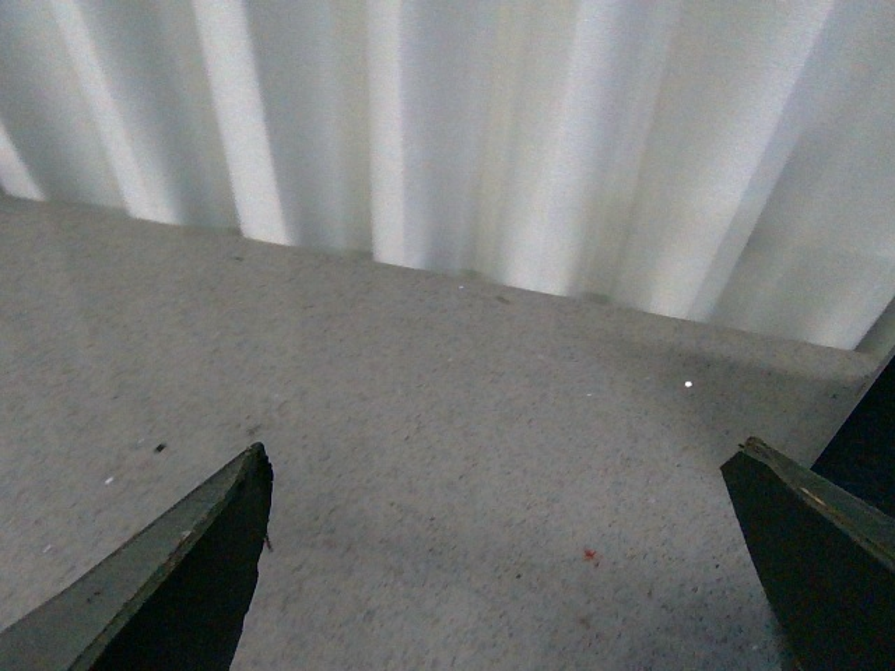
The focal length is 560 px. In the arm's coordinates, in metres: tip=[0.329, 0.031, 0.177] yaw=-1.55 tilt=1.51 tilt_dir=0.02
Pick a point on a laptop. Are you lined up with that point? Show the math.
Laptop: at (867, 448)
Where the gripper would land if lowered straight down: below the image
Error right in the image ≈ 0.238 m
Error up in the image ≈ 0.154 m
Image right, in the arm's axes = (cos(yaw), sin(yaw)) = (cos(-1.55), sin(-1.55)) = (0.021, -1.000)
Image up, in the arm's axes = (-sin(yaw), cos(yaw)) = (1.000, 0.021)
Move = error right * image right + error up * image up = 0.238 * (0.021, -1.000) + 0.154 * (1.000, 0.021) = (0.159, -0.235) m
New position = tip + move = (0.329, 0.031) + (0.159, -0.235) = (0.488, -0.204) m
Length of the move = sqrt(0.159^2 + (-0.235)^2) = 0.284 m
Lined up (within 0.02 m)? 0.284 >= 0.02, so no
